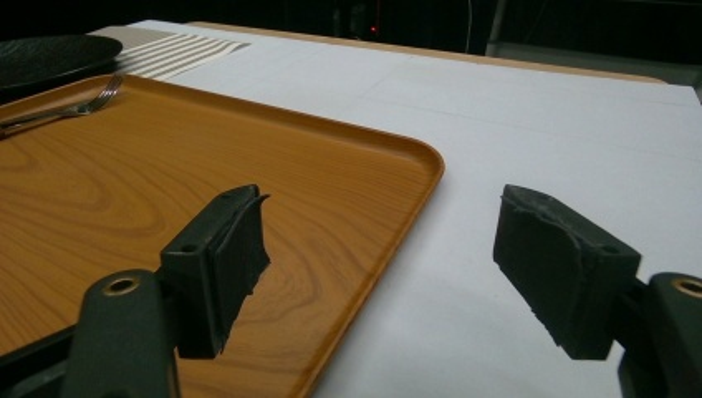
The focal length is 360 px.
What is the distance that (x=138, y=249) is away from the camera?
194mm

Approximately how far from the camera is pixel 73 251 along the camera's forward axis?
192 millimetres

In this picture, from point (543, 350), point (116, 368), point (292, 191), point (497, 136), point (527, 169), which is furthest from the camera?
point (497, 136)

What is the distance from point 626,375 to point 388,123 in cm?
26.3

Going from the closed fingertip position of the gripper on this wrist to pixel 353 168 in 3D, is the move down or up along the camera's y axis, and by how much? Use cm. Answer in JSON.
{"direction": "up", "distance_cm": 2.8}

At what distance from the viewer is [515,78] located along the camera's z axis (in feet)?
1.304

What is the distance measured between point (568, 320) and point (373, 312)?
0.100 m

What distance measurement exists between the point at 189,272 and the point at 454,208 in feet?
0.606

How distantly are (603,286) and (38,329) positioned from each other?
20.9 centimetres

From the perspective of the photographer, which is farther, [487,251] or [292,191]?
[292,191]

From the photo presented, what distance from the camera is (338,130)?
0.928 feet

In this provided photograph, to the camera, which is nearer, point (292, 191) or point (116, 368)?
point (116, 368)

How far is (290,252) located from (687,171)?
0.288 m

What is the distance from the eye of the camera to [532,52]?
53.22 inches

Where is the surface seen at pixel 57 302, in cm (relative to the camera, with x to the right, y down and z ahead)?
(-13.8, 4.9, 16.8)

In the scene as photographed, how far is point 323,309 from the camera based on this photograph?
0.545ft

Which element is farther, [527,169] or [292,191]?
[527,169]

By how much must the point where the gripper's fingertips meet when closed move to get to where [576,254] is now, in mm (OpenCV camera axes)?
(37, 5, -39)

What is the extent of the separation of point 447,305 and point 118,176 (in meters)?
0.229

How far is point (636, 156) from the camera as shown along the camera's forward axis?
27.4 centimetres

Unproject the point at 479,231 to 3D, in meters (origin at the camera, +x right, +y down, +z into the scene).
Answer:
(0.075, 0.019, 0.209)

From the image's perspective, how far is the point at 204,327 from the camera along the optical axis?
0.070 metres

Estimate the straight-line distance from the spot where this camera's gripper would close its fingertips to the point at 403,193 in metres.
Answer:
0.125

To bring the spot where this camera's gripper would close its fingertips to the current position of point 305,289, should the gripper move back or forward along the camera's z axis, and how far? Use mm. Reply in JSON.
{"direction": "forward", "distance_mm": 62}

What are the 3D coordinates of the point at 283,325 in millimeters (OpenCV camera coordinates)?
(-29, 56, 159)

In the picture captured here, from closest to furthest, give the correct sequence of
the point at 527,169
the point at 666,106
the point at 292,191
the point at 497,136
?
the point at 292,191, the point at 527,169, the point at 497,136, the point at 666,106

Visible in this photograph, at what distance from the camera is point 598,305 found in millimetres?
72
